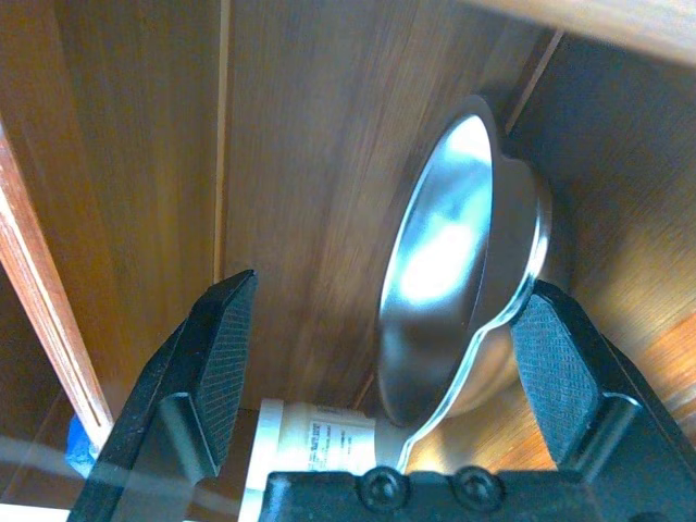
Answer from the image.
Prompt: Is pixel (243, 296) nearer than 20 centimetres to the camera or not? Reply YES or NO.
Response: YES

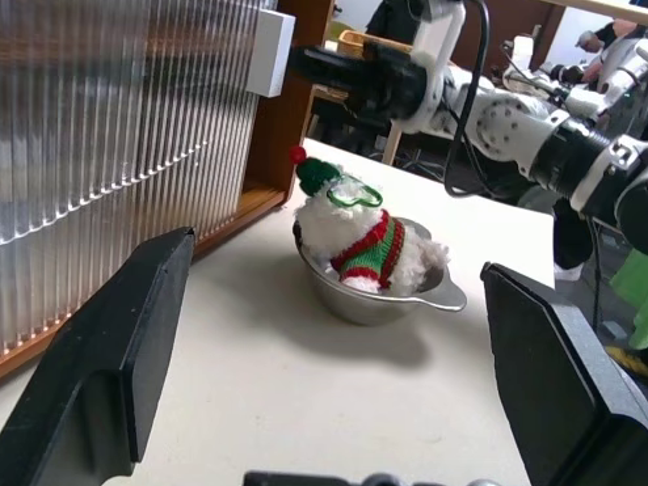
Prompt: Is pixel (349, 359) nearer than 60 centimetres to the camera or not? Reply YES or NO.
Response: YES

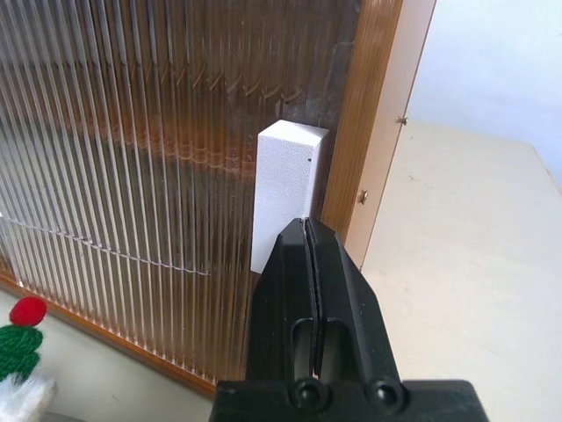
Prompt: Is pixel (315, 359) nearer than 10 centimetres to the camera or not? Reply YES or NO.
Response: YES

